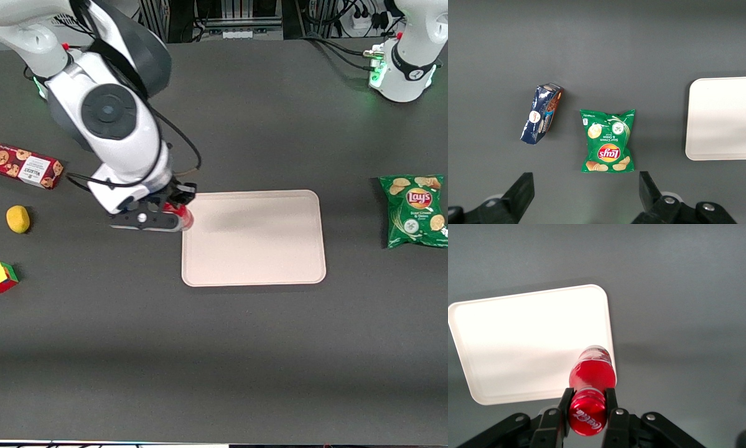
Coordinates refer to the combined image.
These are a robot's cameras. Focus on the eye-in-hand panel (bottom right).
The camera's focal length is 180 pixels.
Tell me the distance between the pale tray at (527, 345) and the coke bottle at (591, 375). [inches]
Around 12.7 inches, point to point.
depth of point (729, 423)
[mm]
488 millimetres from the camera.
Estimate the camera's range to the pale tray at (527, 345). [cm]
44.1 centimetres from the camera.
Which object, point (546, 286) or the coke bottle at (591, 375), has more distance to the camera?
Point (546, 286) is further away.
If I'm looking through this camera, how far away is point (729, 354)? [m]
It's 0.446 metres away.
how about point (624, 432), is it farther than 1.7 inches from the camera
yes
